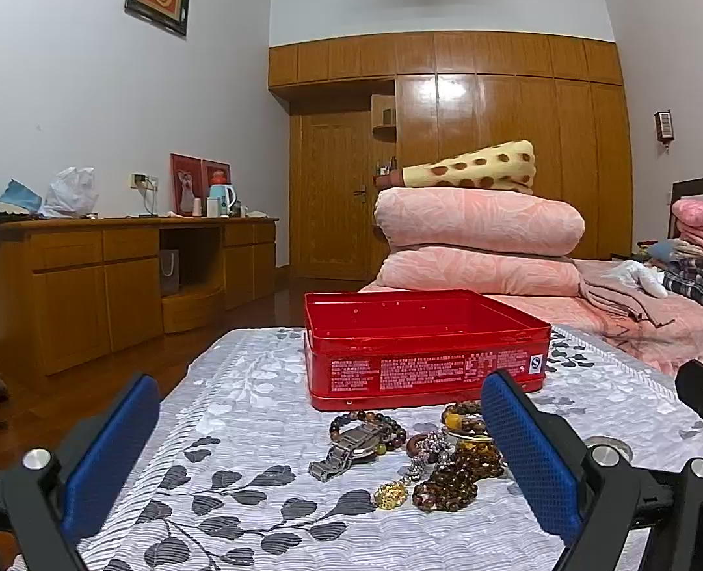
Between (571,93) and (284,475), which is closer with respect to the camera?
(284,475)

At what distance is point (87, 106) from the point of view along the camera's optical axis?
165.7 centimetres

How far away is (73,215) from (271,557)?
5.614ft

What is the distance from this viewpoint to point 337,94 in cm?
383.6

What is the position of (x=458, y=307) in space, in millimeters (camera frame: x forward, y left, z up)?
(586, -161, -34)

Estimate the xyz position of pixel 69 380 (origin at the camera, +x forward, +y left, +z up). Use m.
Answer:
(1.318, 1.146, -0.418)

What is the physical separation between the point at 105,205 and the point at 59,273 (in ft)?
2.69

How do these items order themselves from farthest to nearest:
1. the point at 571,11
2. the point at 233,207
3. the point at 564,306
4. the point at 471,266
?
the point at 571,11
the point at 233,207
the point at 471,266
the point at 564,306

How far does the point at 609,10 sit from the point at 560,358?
14.198 ft

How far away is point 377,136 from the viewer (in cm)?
384.4

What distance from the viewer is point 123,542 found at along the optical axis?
154 millimetres

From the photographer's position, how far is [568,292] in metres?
1.08

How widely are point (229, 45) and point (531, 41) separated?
2.80 m

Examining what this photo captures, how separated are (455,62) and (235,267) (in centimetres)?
267.9

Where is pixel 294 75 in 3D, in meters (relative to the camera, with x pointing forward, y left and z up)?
(3.574, 0.547, 2.088)

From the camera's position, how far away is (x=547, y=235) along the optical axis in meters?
1.06

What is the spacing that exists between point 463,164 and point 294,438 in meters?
1.07

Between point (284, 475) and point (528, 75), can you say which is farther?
point (528, 75)

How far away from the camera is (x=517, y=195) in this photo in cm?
113.1

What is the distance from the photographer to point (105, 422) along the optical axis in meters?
0.08

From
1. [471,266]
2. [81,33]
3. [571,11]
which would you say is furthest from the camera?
[571,11]

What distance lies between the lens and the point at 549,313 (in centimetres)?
96.1

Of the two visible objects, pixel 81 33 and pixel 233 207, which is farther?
pixel 233 207
